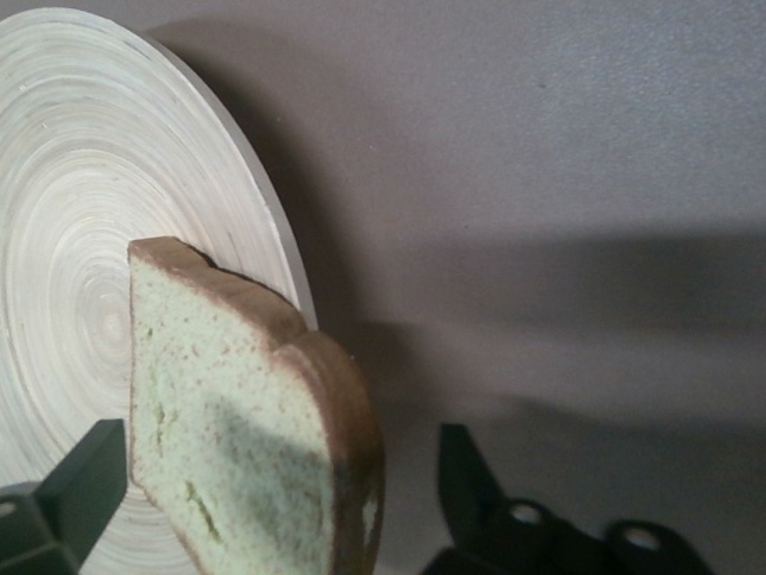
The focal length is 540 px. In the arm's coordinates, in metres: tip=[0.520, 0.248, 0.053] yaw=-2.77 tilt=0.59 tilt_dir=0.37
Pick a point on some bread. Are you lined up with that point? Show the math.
Bread: at (258, 455)
Going straight down, the gripper lands at: (287, 438)
Error right in the image ≈ -0.009 m
Error up in the image ≈ -0.006 m
Image right, in the arm's axes = (cos(yaw), sin(yaw)) = (cos(-2.77), sin(-2.77)) = (-0.932, -0.363)
Image up, in the arm's axes = (-sin(yaw), cos(yaw)) = (0.363, -0.932)
Move = error right × image right + error up × image up = -0.009 × (-0.932, -0.363) + (-0.006) × (0.363, -0.932) = (0.006, 0.009) m
New position = tip + move = (0.520, 0.248) + (0.006, 0.009) = (0.526, 0.257) m
Length of the move = √(0.006² + 0.009²) = 0.011 m
Lined up (within 0.02 m)? 0.011 < 0.02, so yes
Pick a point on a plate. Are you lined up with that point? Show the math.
Plate: at (76, 141)
Going straight down, the gripper lands at: (287, 438)
Error right in the image ≈ -0.157 m
Error up in the image ≈ 0.099 m
Image right, in the arm's axes = (cos(yaw), sin(yaw)) = (cos(-2.77), sin(-2.77)) = (-0.932, -0.363)
Image up, in the arm's axes = (-sin(yaw), cos(yaw)) = (0.363, -0.932)
Move = error right × image right + error up × image up = -0.157 × (-0.932, -0.363) + 0.099 × (0.363, -0.932) = (0.182, -0.035) m
New position = tip + move = (0.520, 0.248) + (0.182, -0.035) = (0.702, 0.213) m
Length of the move = √(0.182² + (-0.035)²) = 0.185 m
Lined up (within 0.02 m)? 0.185 ≥ 0.02, so no
